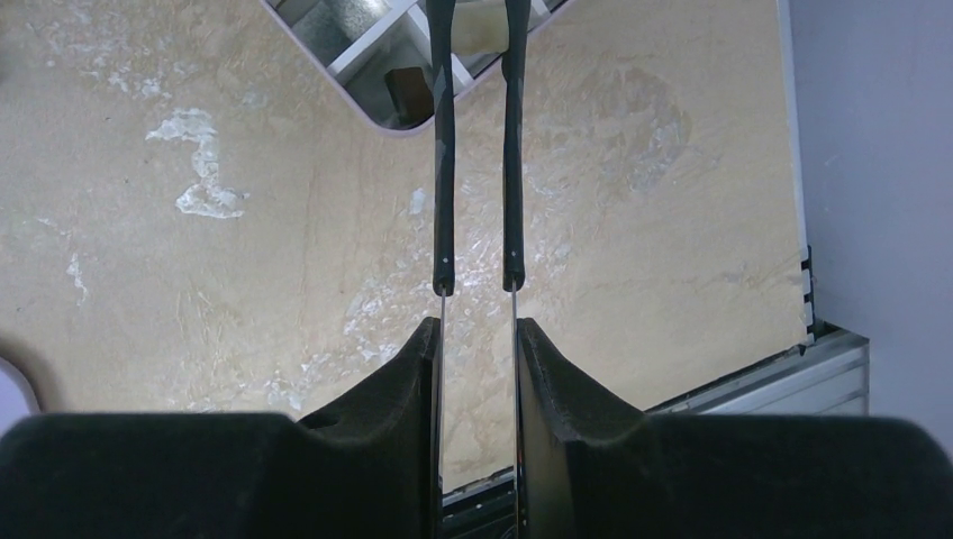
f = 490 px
**Question:** distance left right from fingers to the box at pixel x=360, y=66, in cm?
**Answer:** Should be 6 cm left.

**Question:** What is the remaining forward travel for the fingers to reach the box at pixel x=360, y=66, in cm?
**Answer:** 14 cm ahead.

